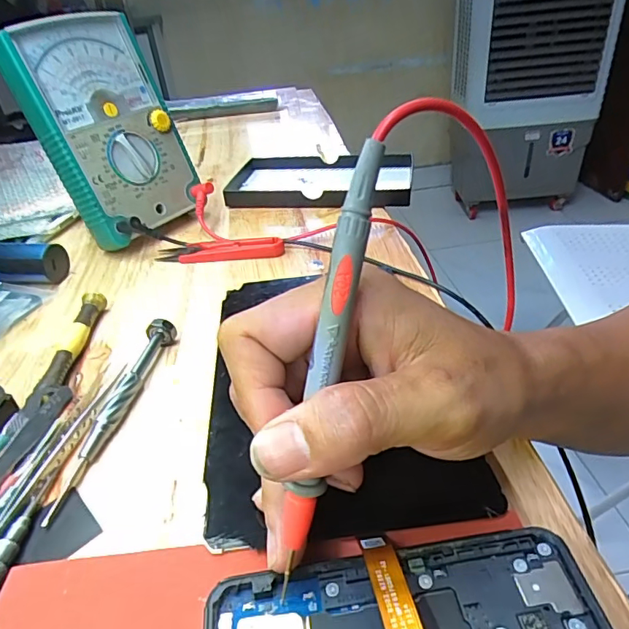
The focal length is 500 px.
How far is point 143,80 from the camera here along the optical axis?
0.419 meters

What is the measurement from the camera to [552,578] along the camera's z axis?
164 mm

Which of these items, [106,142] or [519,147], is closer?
[106,142]

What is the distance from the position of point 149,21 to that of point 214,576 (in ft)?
6.667

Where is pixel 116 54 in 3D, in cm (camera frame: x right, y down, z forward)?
(-16.2, -21.3, 40.5)

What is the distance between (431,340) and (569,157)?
221.7 cm

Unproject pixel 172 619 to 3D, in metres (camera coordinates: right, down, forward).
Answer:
(-0.049, 0.104, 0.169)

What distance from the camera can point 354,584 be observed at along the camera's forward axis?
0.167 m

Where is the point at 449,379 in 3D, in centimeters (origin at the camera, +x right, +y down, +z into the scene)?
(4.1, 1.9, 14.9)

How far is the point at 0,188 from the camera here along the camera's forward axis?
0.487m

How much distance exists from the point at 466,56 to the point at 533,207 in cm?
67.3

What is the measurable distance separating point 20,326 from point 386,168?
370 millimetres

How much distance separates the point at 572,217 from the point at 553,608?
2321 millimetres

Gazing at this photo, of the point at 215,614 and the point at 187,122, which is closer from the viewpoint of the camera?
the point at 215,614

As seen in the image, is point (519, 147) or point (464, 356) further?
point (519, 147)

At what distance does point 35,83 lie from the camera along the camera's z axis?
36.0 centimetres

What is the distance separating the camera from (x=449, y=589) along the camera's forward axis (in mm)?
165

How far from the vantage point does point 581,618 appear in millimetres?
154

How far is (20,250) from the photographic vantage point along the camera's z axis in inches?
14.66

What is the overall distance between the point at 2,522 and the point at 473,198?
2.195 m

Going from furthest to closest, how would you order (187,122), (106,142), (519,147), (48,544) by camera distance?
(519,147)
(187,122)
(106,142)
(48,544)

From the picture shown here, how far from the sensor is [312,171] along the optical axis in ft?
1.789

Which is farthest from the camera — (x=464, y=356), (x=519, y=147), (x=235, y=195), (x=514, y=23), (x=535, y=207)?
(x=535, y=207)
